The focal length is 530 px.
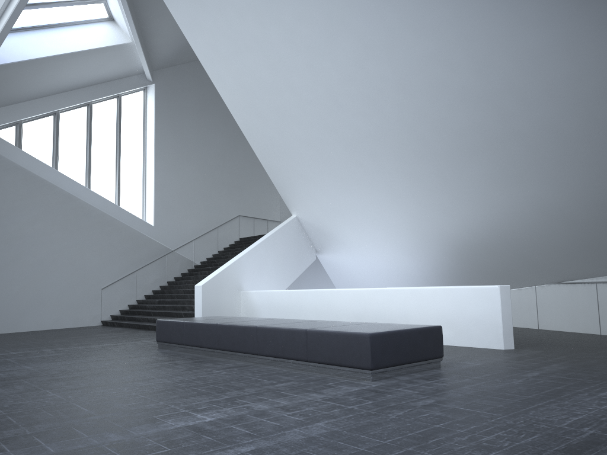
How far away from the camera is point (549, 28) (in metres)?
7.55

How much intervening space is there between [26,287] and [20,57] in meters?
6.88

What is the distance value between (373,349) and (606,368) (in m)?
3.12

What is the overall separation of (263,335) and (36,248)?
39.1 feet

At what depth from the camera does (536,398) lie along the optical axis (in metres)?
5.13

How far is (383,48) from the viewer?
9.84 meters

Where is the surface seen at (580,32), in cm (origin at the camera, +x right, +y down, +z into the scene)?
(385, -271, 731)

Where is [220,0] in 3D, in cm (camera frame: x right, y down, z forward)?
(-185, -509, 1176)

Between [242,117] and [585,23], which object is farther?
[242,117]

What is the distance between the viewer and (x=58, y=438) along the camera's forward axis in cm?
413

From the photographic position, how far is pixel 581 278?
38.0 feet

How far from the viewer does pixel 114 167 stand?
20220 mm

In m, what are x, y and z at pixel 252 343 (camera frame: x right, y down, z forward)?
(-0.78, 1.78, 8.04)

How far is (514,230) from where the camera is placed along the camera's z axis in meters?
11.7

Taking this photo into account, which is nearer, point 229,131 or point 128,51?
point 128,51

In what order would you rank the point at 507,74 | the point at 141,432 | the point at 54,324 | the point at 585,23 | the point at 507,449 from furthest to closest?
1. the point at 54,324
2. the point at 507,74
3. the point at 585,23
4. the point at 141,432
5. the point at 507,449

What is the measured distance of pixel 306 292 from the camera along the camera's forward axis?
42.4ft

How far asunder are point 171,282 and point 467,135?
14.1m

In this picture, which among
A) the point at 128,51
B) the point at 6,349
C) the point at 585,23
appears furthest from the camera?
the point at 128,51

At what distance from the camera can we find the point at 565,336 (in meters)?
11.0

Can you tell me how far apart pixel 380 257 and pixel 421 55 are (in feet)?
28.7

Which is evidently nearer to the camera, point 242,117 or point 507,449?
point 507,449

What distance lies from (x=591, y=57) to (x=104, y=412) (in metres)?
7.73
